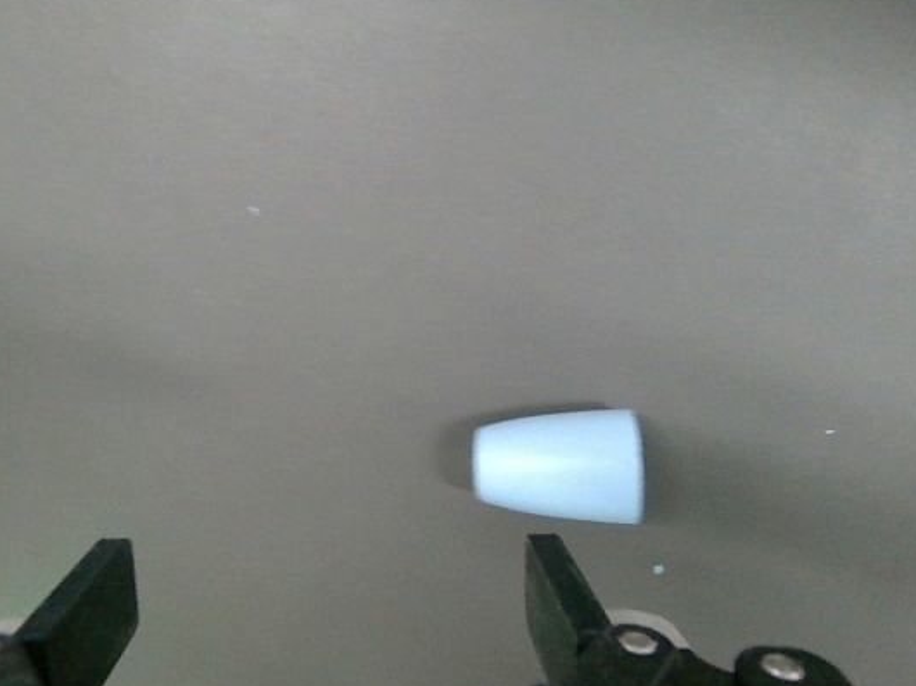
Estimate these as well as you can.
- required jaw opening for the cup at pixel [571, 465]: 0.07 m
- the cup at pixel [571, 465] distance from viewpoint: 0.44 m
